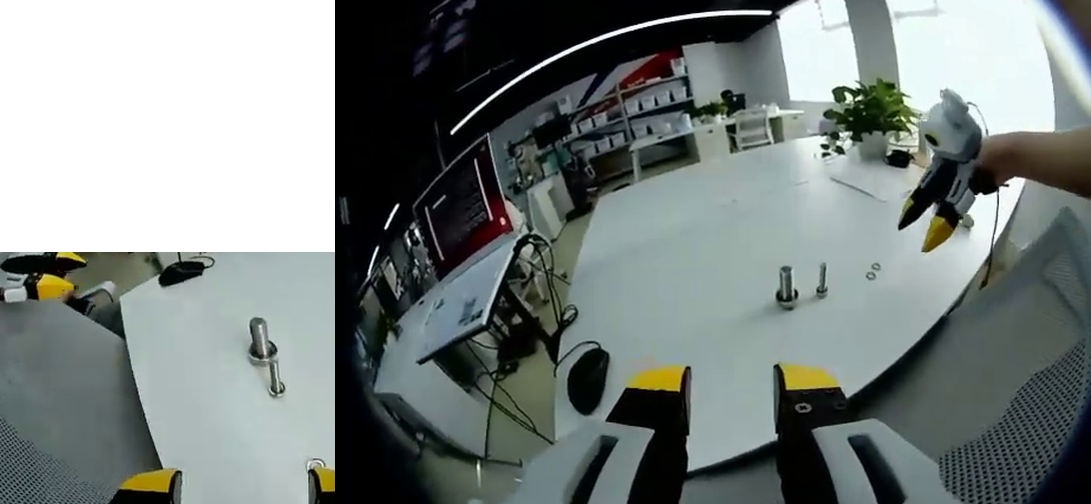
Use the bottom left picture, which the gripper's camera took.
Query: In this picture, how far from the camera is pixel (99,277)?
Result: about 3.516 m
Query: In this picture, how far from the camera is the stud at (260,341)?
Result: about 0.256 m
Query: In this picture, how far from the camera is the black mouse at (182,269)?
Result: about 0.500 m
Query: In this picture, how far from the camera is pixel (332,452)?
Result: about 0.181 m
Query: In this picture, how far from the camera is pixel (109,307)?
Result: about 1.024 m
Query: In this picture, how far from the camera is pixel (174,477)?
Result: about 0.103 m
